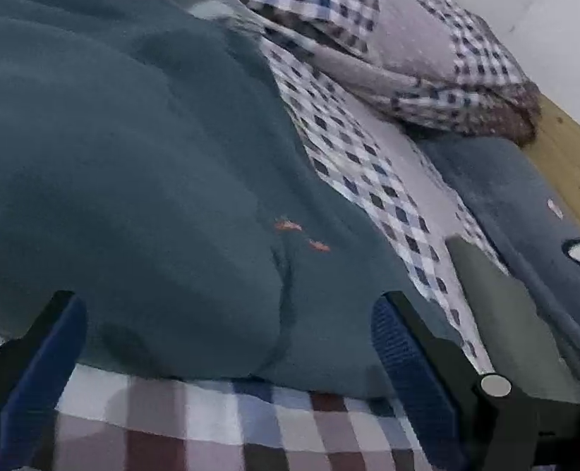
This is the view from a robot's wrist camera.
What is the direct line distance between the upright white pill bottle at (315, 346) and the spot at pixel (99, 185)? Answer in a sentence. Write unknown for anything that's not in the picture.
unknown
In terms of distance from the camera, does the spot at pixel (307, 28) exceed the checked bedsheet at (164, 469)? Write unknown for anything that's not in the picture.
yes
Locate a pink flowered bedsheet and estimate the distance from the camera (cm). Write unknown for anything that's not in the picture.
unknown
